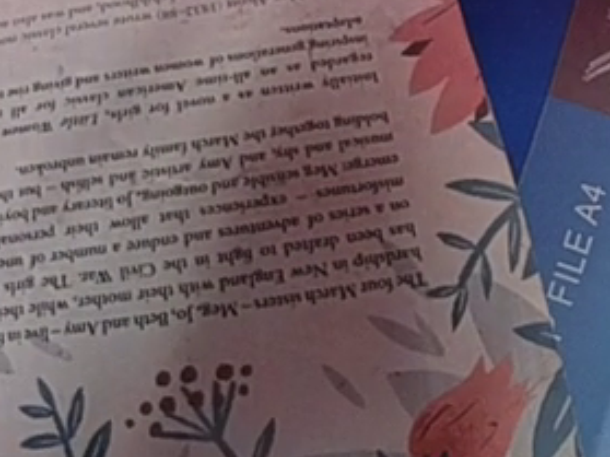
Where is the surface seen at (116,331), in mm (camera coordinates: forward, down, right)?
(135, 19, -34)

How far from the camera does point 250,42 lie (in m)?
0.158

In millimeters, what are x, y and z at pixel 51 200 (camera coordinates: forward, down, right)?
(143, -6, -50)

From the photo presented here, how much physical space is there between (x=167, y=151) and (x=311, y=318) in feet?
0.144

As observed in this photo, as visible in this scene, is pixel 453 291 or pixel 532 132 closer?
pixel 453 291

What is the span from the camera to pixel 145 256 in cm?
14.0

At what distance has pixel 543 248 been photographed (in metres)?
0.161

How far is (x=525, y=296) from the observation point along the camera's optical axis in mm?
144

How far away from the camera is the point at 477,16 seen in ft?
0.600

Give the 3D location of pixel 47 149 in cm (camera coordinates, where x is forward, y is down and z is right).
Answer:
(14.6, -1.6, -5.2)

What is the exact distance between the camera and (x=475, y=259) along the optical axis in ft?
0.477

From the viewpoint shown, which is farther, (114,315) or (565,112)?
(565,112)

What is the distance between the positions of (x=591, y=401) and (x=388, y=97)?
7.7cm

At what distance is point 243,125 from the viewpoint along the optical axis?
0.495ft

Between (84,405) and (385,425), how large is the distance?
2.15 inches

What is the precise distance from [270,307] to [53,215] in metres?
0.046

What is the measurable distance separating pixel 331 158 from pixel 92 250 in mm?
50

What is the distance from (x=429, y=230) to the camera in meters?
0.146

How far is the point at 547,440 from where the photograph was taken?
0.441 ft
